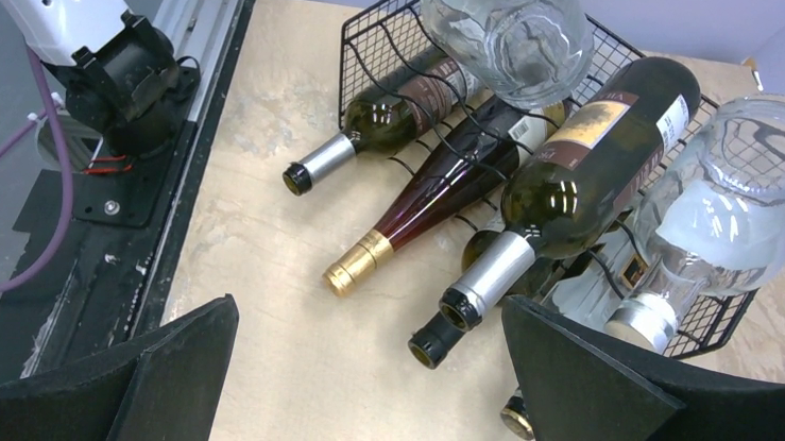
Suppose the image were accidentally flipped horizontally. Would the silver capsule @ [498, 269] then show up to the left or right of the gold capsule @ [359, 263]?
Left
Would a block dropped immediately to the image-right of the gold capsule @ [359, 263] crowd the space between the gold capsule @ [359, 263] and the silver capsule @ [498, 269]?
Yes
